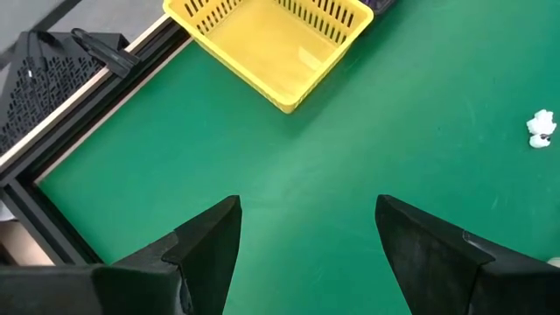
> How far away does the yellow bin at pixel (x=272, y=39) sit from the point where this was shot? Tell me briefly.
Around 28.3cm.
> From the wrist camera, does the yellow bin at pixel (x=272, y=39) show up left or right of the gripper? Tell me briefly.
Should be left.
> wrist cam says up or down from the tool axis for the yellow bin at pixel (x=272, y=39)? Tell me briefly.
Up, in its own frame.
